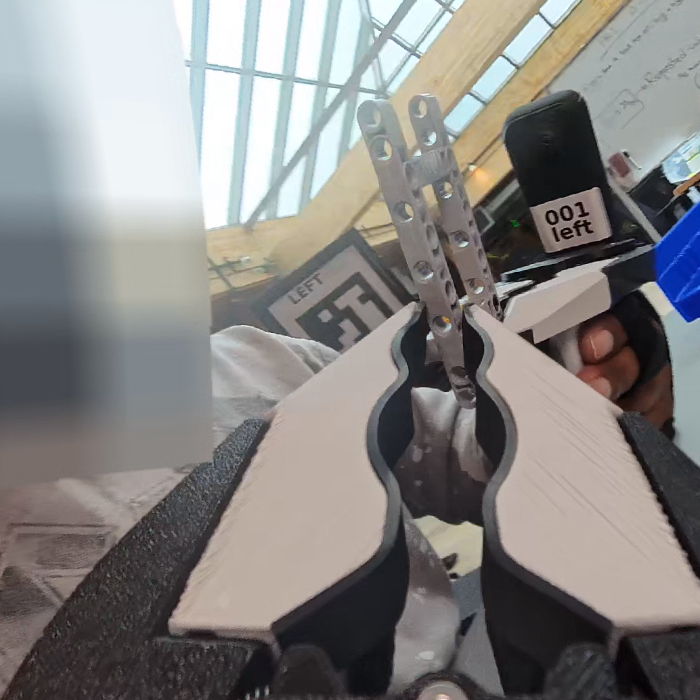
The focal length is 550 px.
> Which sits closer to the camera, point (255,521) or the crosspiece at pixel (418,220), in this frame?
point (255,521)
> How much farther off is point (221,497) than point (667,619)? Report lengths in centimeters. A rough figure will do. Number only.
3
> Can you tell how far point (650,657) is from the camera? Report lengths in centimeters. A rough figure will do. Number only.
5
> Along the viewing direction, how far away is point (638,569)? Report lengths in centimeters. A rough figure will do. Number only.
6
> What distance is point (15,645) from the camera at? Report lengths in centimeters. A rough figure will do. Number only.
25
> What depth would a depth sensor at the camera report for point (564,621)? Report lengths in centimeters. A rough figure will do. Number only.
6
